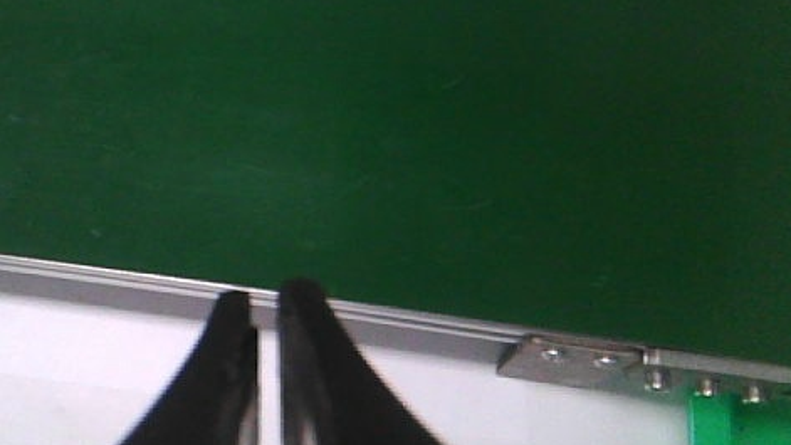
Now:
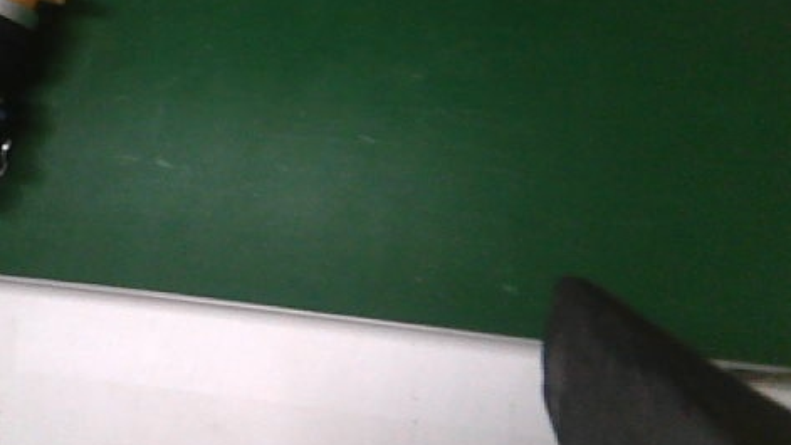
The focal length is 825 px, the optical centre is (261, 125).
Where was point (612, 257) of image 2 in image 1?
[407, 242]
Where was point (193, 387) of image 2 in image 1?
[45, 374]
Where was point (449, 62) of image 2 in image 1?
[295, 86]
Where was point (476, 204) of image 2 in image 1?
[307, 196]
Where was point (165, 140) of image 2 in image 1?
[51, 130]
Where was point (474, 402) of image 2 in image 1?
hidden
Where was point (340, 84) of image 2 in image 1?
[207, 96]
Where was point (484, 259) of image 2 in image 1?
[310, 239]
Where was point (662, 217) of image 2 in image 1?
[446, 213]
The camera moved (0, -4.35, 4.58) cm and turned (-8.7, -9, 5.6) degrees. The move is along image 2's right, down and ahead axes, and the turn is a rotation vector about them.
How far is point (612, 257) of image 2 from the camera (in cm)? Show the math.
Same point in image 1: (407, 242)
Lens distortion: small
With the camera's turn undone = (407, 242) rotated by (8.7, 9, -5.6) degrees = (549, 96)
Disparity in y = 96 - 257 = -161 px
Pixels from centre = 96 - 125 = -29 px
Depth = (focal length * move down - pixels from centre * move ahead) / disparity = (825 * (-4.35) - (-29) * 4.58) / (-161) = (-3588.75 - (-132.82)) / (-161) = -3455.93 / (-161) = 21.5 cm
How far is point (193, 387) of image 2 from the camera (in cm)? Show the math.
Same point in image 1: (45, 374)
Lens distortion: small
With the camera's turn undone = (45, 374) rotated by (8.7, 9, -5.6) degrees = (202, 250)
Disparity in y = 250 - 387 = -137 px
Pixels from centre = 250 - 125 = 125 px
Depth = (focal length * move down - pixels from centre * move ahead) / disparity = (825 * (-4.35) - 125 * 4.58) / (-137) = (-3588.75 - 572.5) / (-137) = -4161.25 / (-137) = 30.4 cm
